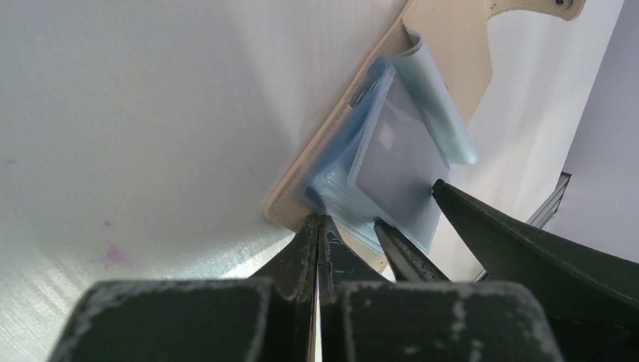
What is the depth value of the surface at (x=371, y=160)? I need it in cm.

13.8 cm.

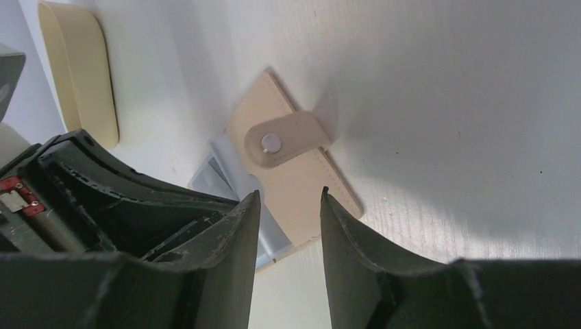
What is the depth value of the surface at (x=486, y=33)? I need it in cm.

10.4 cm.

